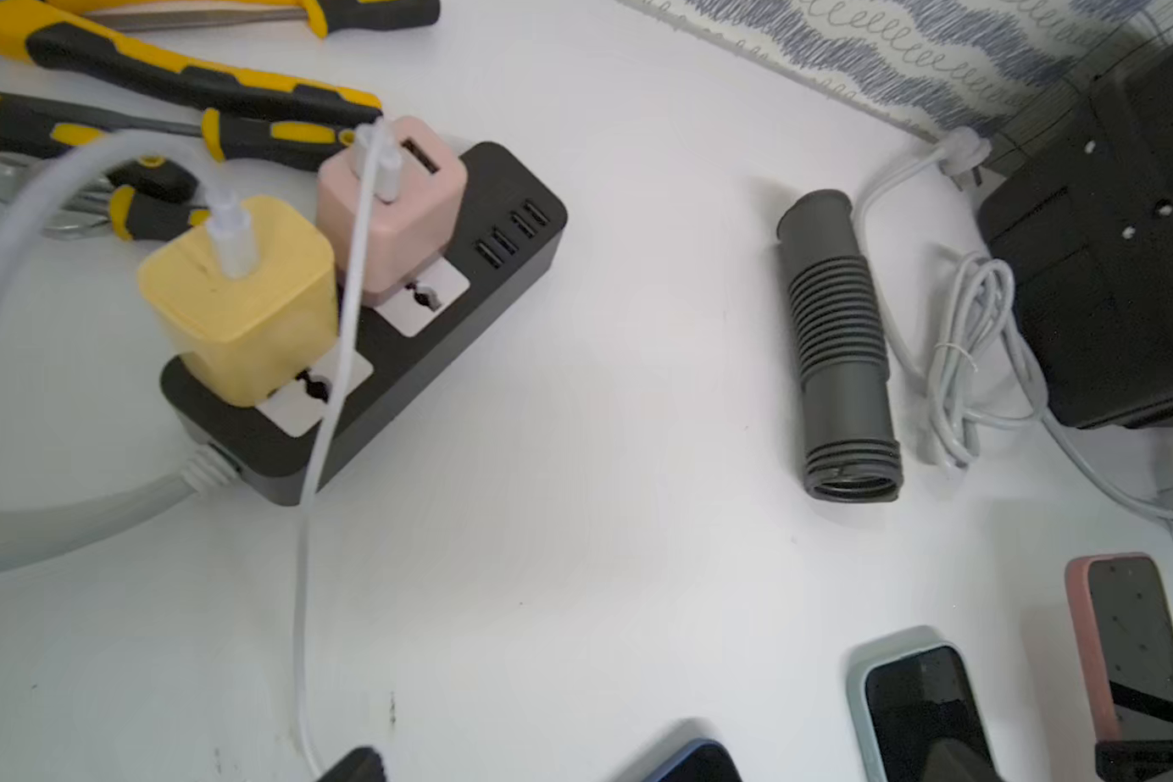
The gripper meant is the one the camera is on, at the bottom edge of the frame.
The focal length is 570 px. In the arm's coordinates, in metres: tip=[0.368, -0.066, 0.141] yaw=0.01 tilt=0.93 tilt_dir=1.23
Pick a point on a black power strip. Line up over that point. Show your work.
Black power strip: at (508, 247)
Spot straight below the gripper: (514, 737)
Error right in the image ~ -0.023 m
Error up in the image ~ 0.167 m
Image right, in the arm's axes = (cos(yaw), sin(yaw)) = (cos(0.01), sin(0.01)) = (1.000, 0.010)
Image up, in the arm's axes = (-sin(yaw), cos(yaw)) = (-0.010, 1.000)
Move = error right * image right + error up * image up = -0.023 * (1.000, 0.010) + 0.167 * (-0.010, 1.000) = (-0.025, 0.167) m
Goal = tip + move = (0.368, -0.066) + (-0.025, 0.167) = (0.343, 0.101) m
Distance to move = sqrt((-0.025)**2 + 0.167**2) = 0.169 m
Already lined up (within 0.02 m)? 0.169 >= 0.02, so no
